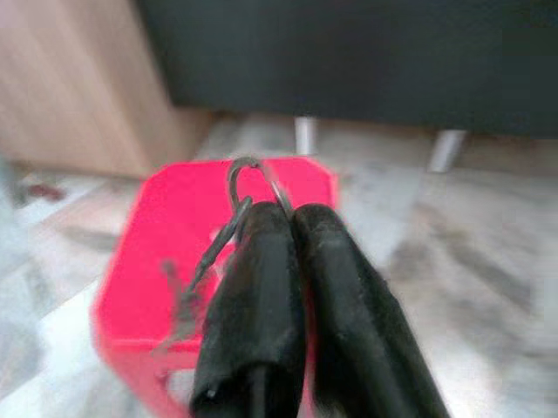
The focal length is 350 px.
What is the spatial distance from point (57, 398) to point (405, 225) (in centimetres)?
88.9

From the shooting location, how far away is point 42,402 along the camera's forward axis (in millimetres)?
726

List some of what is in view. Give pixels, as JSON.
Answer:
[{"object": "thin wire ring", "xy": [253, 173]}]

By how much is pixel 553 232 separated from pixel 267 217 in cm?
106.2

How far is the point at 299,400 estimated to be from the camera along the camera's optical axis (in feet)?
0.207

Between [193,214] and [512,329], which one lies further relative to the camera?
[512,329]

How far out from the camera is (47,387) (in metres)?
0.743

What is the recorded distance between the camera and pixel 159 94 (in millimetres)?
933

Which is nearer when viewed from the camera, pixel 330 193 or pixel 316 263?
pixel 316 263

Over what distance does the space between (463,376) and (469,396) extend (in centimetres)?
3.6

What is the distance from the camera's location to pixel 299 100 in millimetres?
878

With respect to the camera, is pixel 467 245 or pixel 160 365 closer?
pixel 160 365

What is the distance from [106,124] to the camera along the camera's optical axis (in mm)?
860

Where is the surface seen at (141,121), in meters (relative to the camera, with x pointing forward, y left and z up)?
(0.884, 0.344, 0.211)

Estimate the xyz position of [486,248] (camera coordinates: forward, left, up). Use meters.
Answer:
(0.869, -0.517, -0.108)

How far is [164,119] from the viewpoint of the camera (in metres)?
0.969

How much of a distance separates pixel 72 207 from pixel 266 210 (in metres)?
1.165

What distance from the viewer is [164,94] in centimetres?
95.3
